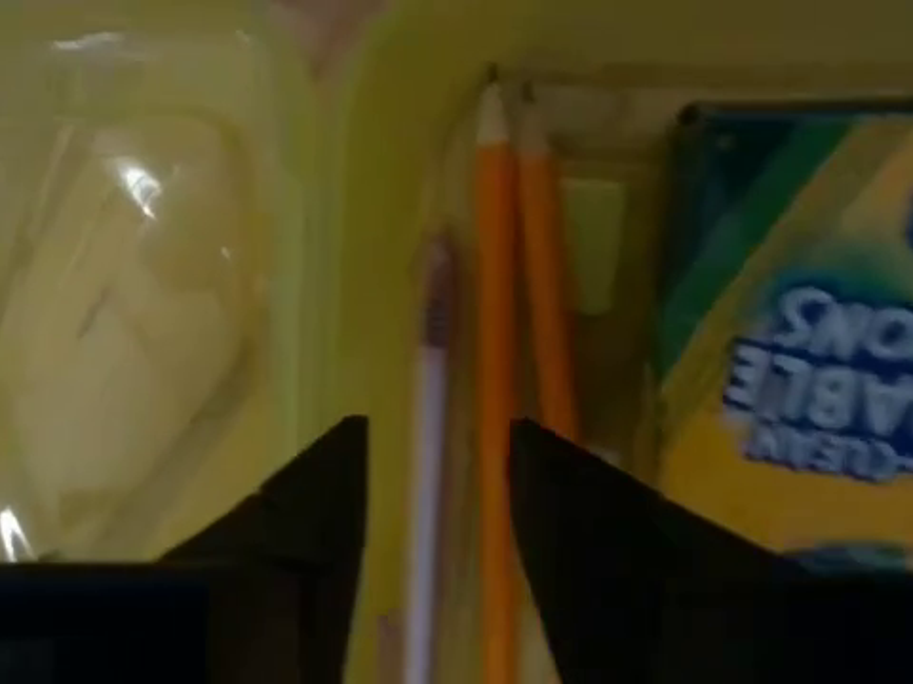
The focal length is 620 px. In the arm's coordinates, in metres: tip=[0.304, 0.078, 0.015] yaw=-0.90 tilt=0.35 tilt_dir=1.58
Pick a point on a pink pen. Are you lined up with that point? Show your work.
Pink pen: at (432, 382)
Going straight down, the gripper lands at: (468, 425)
Gap right in the image: about -0.008 m
Gap up in the image: about 0.009 m
Image right, in the arm's axes = (cos(yaw), sin(yaw)) = (cos(-0.90), sin(-0.90)) = (0.622, -0.783)
Image up, in the arm's axes = (-sin(yaw), cos(yaw)) = (0.783, 0.622)
Move = gap right * image right + gap up * image up = -0.008 * (0.622, -0.783) + 0.009 * (0.783, 0.622) = (0.002, 0.012) m
Target = tip + move = (0.304, 0.078) + (0.002, 0.012) = (0.306, 0.090) m
Distance to move = sqrt(0.002^2 + 0.012^2) = 0.012 m
Lined up (within 0.02 m)? 0.012 < 0.02, so yes
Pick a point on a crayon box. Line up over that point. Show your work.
Crayon box: at (845, 323)
Going straight down, the gripper lands at: (468, 425)
Gap right in the image: about 0.058 m
Gap up in the image: about 0.025 m
Image right, in the arm's axes = (cos(yaw), sin(yaw)) = (cos(-0.90), sin(-0.90)) = (0.622, -0.783)
Image up, in the arm's axes = (-sin(yaw), cos(yaw)) = (0.783, 0.622)
Move = gap right * image right + gap up * image up = 0.058 * (0.622, -0.783) + 0.025 * (0.783, 0.622) = (0.056, -0.030) m
Target = tip + move = (0.304, 0.078) + (0.056, -0.030) = (0.360, 0.048) m
Distance to move = sqrt(0.056^2 + (-0.030)^2) = 0.064 m
Lined up to begin with (within 0.02 m)? 0.064 >= 0.02, so no
